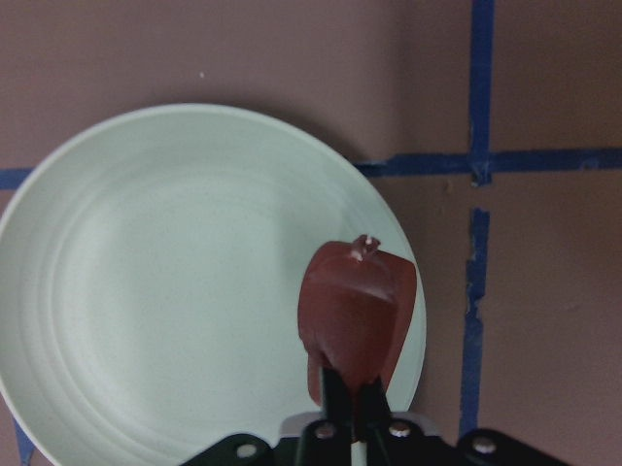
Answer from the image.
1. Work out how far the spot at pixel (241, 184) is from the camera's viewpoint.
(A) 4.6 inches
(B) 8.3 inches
B
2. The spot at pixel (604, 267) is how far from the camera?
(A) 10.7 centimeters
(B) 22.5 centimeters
B
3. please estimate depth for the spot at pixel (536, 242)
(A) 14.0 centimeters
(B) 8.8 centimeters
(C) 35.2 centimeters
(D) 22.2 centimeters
D
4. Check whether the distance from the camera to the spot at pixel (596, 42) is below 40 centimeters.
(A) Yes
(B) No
A
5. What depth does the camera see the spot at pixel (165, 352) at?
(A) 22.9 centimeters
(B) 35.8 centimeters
A
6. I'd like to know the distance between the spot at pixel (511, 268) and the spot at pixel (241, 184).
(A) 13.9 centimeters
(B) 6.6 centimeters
A
